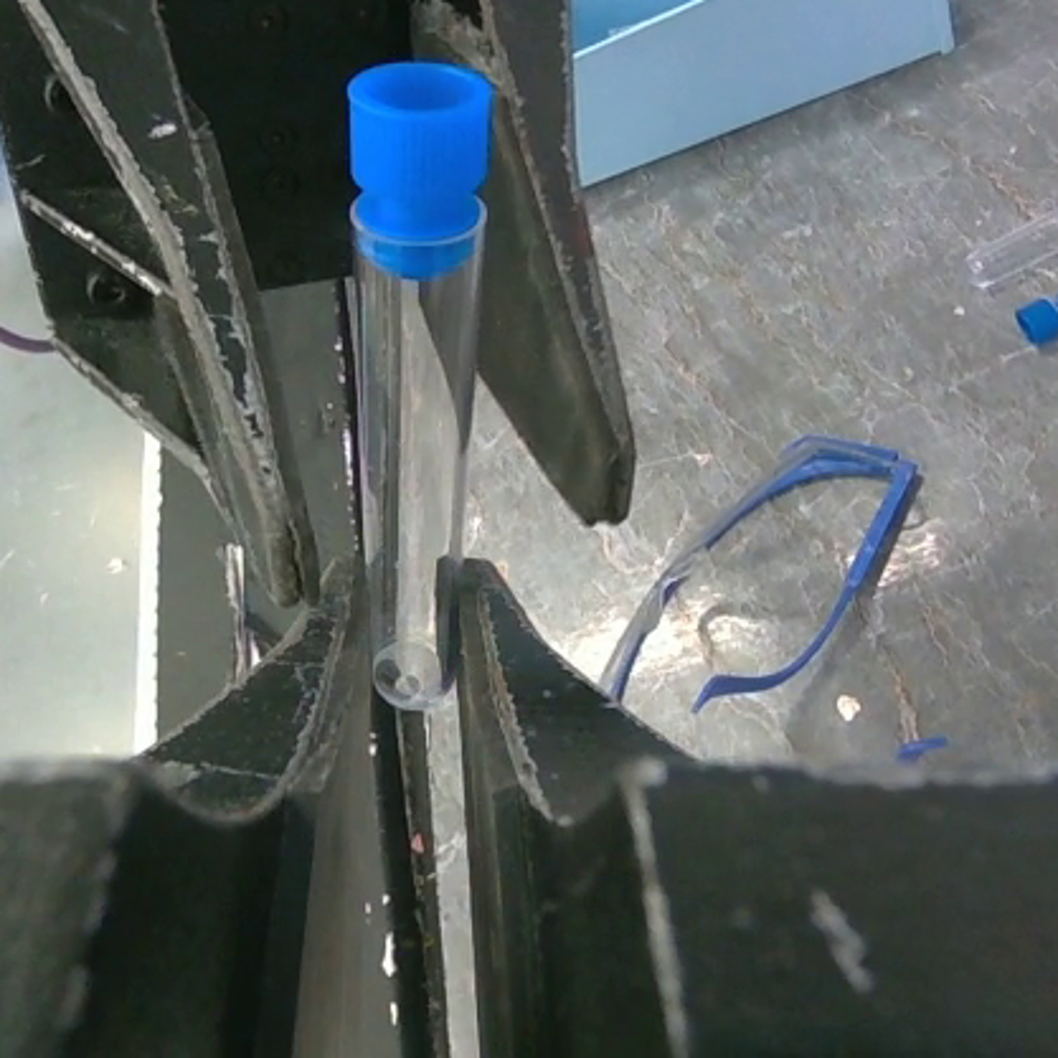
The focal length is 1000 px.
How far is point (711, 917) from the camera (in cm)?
3.2
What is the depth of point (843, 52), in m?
0.363
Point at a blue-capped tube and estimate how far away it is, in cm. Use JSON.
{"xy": [422, 117], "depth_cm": 8.3}
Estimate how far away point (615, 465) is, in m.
0.118
